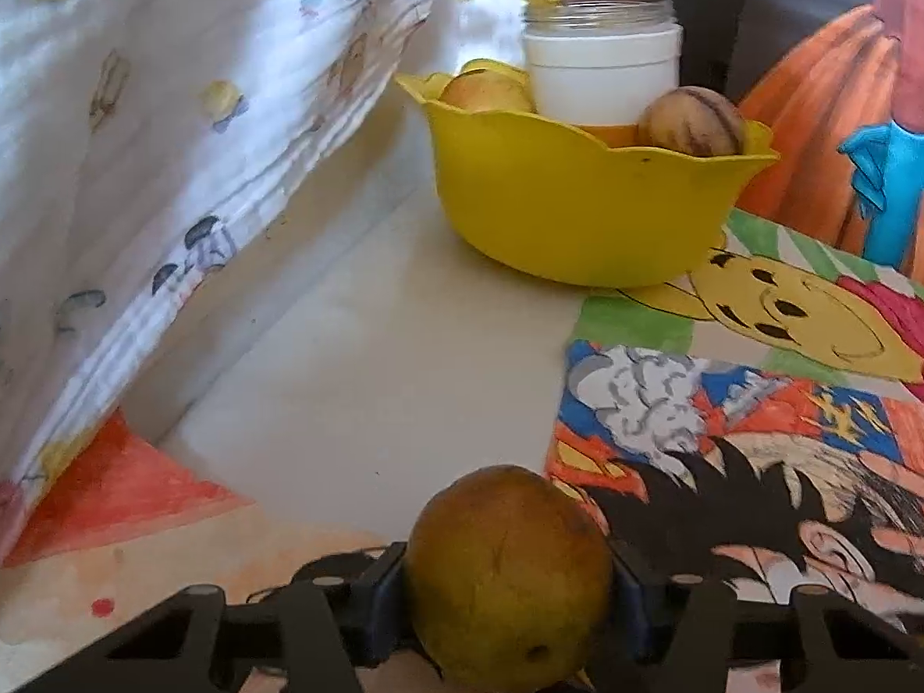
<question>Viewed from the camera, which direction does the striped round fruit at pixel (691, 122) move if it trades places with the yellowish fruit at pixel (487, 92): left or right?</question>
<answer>left</answer>
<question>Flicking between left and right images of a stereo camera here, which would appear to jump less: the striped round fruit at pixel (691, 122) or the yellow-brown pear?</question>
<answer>the striped round fruit</answer>
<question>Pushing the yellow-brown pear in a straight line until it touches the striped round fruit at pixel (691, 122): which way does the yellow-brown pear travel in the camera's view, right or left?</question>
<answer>right</answer>
